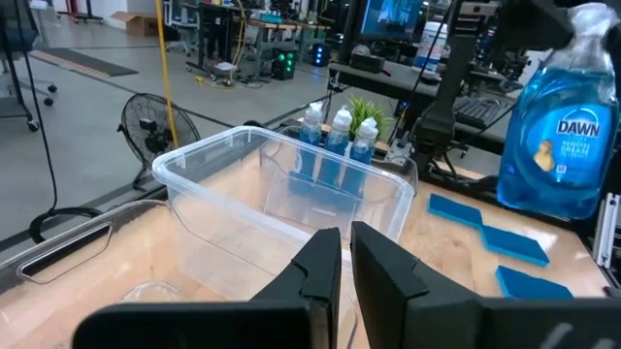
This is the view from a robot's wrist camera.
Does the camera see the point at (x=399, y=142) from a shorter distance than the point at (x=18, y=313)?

no

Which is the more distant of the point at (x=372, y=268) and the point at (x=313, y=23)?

the point at (x=313, y=23)

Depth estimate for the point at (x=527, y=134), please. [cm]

~25.5 cm

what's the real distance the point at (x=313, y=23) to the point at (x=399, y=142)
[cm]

~479.4 cm

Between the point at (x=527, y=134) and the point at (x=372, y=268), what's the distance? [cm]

~24.5 cm

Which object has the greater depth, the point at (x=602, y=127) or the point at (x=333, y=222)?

the point at (x=333, y=222)

